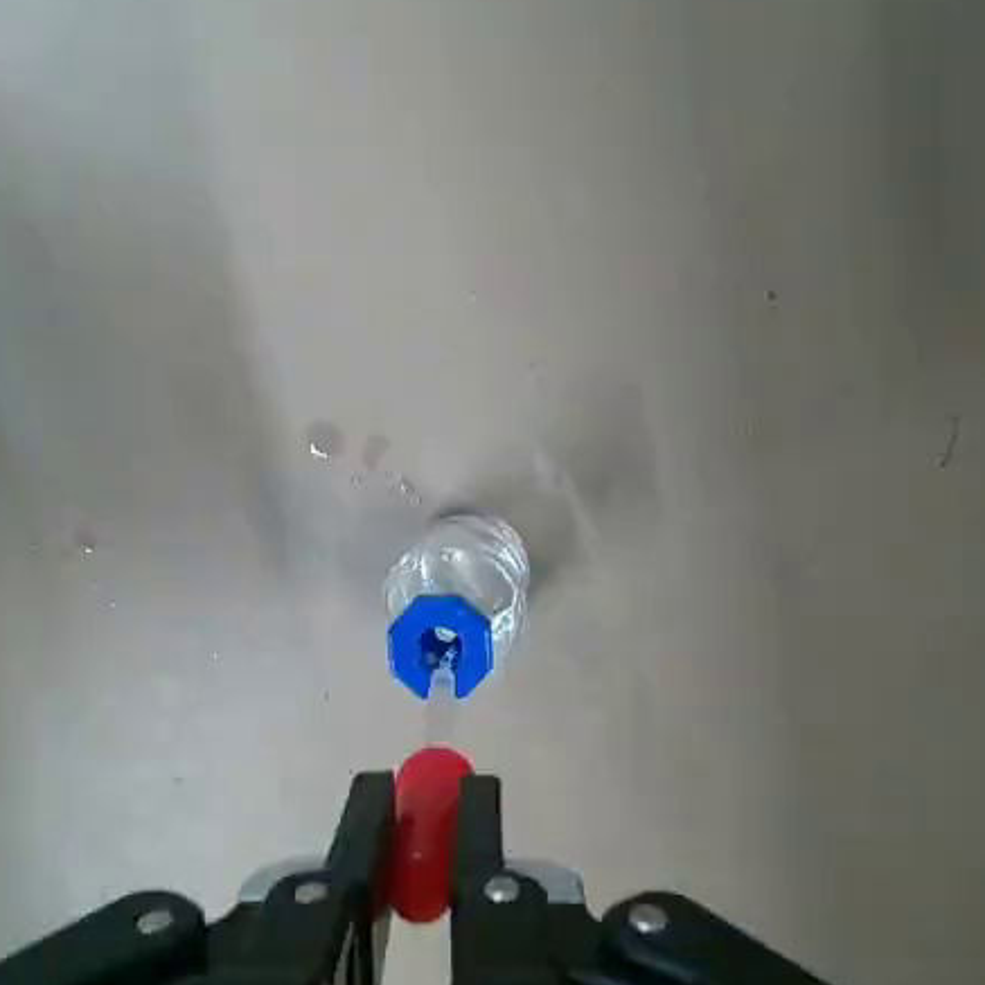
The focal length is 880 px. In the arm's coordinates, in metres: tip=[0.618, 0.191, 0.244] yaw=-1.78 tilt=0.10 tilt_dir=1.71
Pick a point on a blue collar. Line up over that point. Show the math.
Blue collar: at (442, 636)
Going straight down, the gripper lands at: (498, 595)
Gap right in the picture ≈ -0.018 m
Gap up in the picture ≈ -0.009 m
Picture right, in the arm's axes = (cos(yaw), sin(yaw)) = (cos(-1.78), sin(-1.78)) = (-0.208, -0.978)
Picture up, in the arm's axes = (-sin(yaw), cos(yaw)) = (0.978, -0.208)
Move = gap right × picture right + gap up × picture up = -0.018 × (-0.208, -0.978) + (-0.009) × (0.978, -0.208) = (-0.005, 0.019) m
Target = tip + move = (0.618, 0.191) + (-0.005, 0.019) = (0.613, 0.210) m
Length of the move = √((-0.005)² + 0.019²) = 0.01965 m
Already lined up (within 0.02 m)? 0.01965 < 0.02, so yes
